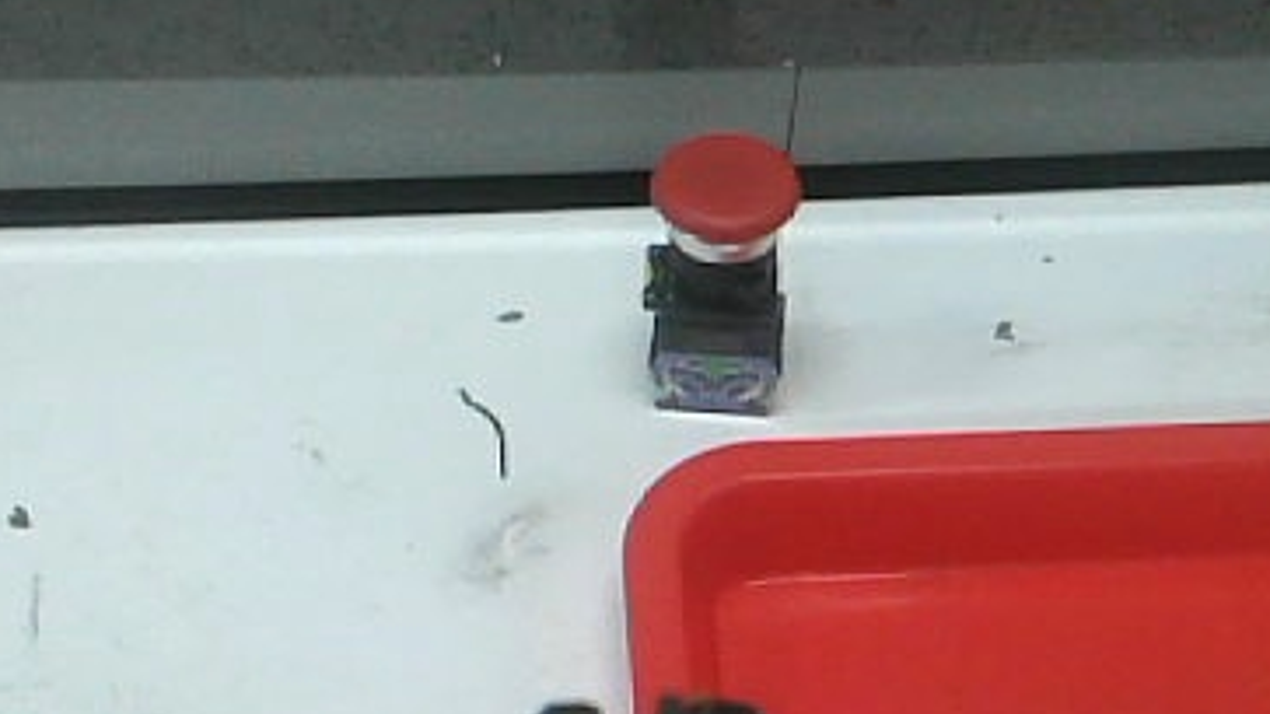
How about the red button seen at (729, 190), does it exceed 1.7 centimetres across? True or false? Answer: true
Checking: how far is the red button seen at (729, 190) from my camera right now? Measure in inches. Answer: 17.1 inches
